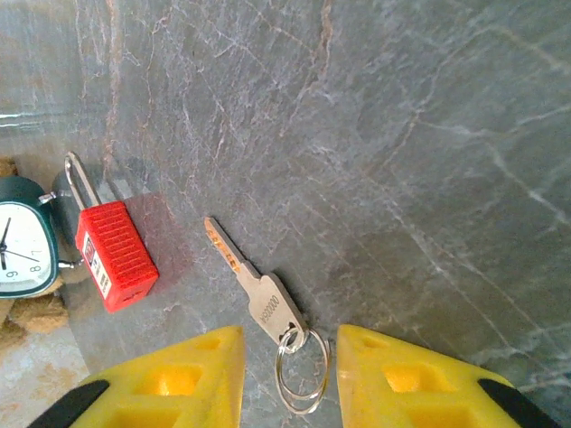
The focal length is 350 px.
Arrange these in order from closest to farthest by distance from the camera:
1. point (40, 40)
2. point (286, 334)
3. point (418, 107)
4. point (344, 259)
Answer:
point (418, 107)
point (344, 259)
point (286, 334)
point (40, 40)

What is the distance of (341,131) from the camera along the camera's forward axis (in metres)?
0.07

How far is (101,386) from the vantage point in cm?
6.3

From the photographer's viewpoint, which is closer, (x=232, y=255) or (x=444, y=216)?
(x=444, y=216)

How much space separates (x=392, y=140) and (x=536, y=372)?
0.157 feet

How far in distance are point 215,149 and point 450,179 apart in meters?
0.07

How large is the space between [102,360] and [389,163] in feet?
1.27

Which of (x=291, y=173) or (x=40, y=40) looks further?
(x=40, y=40)

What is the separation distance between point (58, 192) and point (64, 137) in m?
0.08

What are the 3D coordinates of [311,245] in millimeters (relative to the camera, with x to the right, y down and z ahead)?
(7, 8, 91)

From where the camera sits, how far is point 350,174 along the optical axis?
0.250ft

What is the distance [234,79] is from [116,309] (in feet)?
0.47

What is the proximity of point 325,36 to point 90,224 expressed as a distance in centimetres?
14.7

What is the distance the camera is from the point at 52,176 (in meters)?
0.28

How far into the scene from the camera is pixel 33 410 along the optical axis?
18.47 inches

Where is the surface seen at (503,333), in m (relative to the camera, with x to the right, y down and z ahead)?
(0.039, 0.021, 0.062)

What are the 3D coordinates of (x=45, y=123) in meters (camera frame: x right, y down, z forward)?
(-0.171, -0.065, 0.251)

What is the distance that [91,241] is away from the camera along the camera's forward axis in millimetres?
170

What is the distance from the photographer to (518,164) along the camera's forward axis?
0.05 metres

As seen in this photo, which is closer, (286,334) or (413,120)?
(413,120)

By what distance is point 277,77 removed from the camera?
83 millimetres

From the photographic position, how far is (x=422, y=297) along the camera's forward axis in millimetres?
72

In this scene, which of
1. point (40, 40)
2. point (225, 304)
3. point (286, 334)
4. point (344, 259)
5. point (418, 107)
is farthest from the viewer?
point (40, 40)
